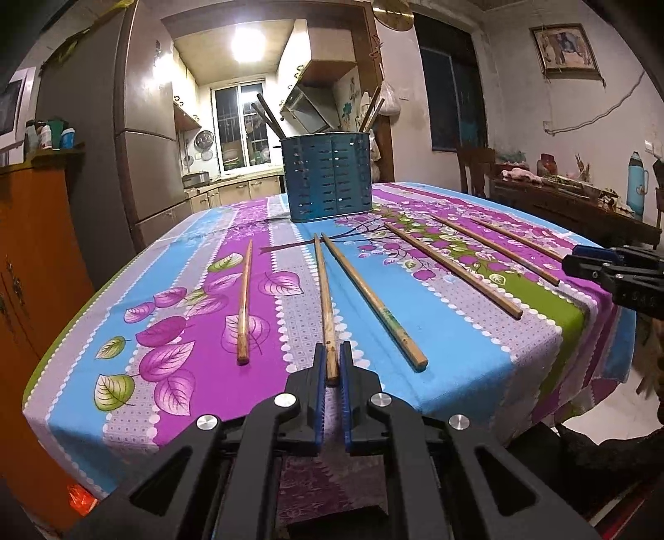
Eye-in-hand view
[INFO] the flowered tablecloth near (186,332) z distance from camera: 0.16 m
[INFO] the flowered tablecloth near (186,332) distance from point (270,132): 3.77 m
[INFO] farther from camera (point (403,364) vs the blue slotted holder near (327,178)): the blue slotted holder near (327,178)
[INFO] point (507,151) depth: 1.63 m
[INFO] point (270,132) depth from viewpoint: 3.14 m
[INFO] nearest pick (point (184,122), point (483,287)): point (483,287)
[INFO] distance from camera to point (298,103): 2.21 m
